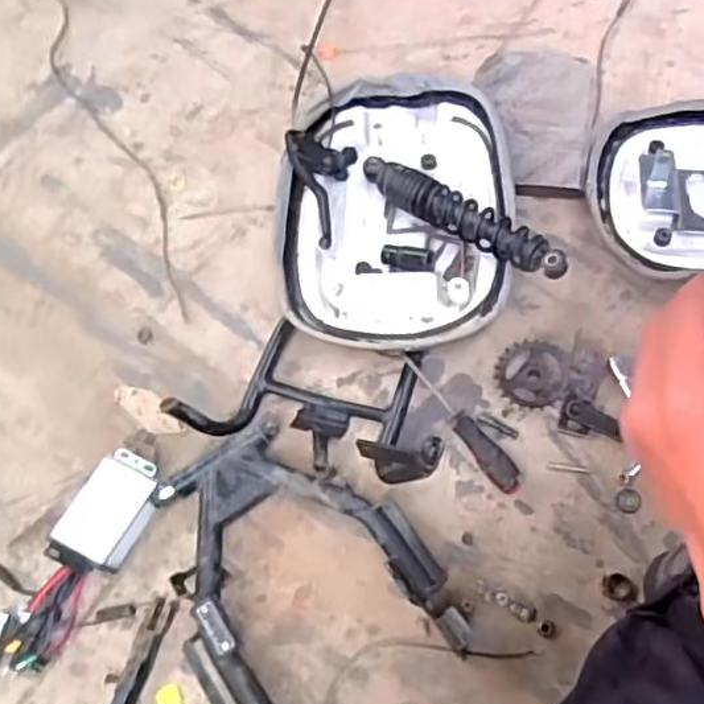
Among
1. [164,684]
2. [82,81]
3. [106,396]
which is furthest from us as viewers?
[82,81]

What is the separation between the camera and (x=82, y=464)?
2.935 ft

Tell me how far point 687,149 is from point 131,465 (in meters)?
0.74

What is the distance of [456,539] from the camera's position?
771 mm

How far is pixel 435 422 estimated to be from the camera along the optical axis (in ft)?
2.68

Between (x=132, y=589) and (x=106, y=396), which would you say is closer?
(x=132, y=589)

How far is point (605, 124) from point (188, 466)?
0.64 meters

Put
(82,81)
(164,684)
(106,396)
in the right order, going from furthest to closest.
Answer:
(82,81) > (106,396) > (164,684)

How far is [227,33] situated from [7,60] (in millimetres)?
284

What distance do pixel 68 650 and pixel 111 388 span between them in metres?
0.28

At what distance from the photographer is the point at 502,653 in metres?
0.72

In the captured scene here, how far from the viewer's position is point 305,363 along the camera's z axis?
888mm

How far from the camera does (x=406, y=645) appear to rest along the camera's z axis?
2.417ft

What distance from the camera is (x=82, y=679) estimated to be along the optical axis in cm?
80.7

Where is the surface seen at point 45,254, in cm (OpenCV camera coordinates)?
(-35.4, -10.9, 102.4)

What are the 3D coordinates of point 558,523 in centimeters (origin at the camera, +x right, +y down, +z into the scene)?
(22.5, 18.7, 75.5)

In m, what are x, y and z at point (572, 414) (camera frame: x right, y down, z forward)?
(0.250, 0.071, 0.791)

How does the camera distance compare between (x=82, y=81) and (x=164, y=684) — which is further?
(x=82, y=81)

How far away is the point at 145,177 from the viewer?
1.03 m

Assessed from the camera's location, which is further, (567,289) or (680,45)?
(680,45)

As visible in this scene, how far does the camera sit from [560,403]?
2.612 ft

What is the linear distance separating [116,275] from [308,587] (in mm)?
452

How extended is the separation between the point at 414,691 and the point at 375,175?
1.904 ft
